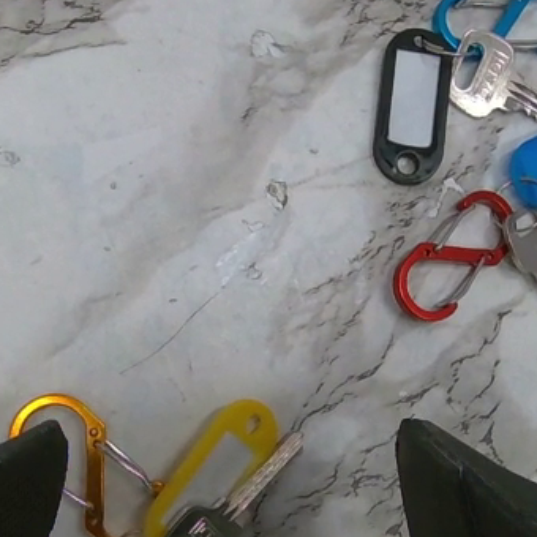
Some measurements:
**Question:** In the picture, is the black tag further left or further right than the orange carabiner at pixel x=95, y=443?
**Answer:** Right

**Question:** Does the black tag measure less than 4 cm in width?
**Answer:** Yes

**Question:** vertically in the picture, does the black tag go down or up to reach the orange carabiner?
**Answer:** Down

